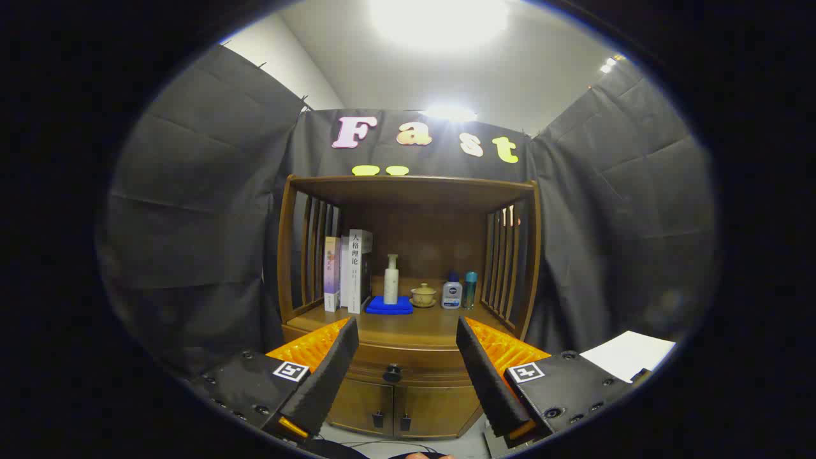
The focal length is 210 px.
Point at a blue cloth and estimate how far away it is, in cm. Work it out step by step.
Position in the image: (378, 308)
Edge pixels: (368, 305), (411, 305)
Span in pixels = 411 − 368 = 43 px
Actual span ≈ 12.4 cm
Distance from the camera = focal length × actual span ÷ span in pixels = 210 × 12.4 ÷ 43 = 60.6 cm
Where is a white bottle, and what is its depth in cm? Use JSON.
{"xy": [392, 273], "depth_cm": 62.7}
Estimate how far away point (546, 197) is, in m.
1.166
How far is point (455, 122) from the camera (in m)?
1.354
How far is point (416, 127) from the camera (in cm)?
129.3
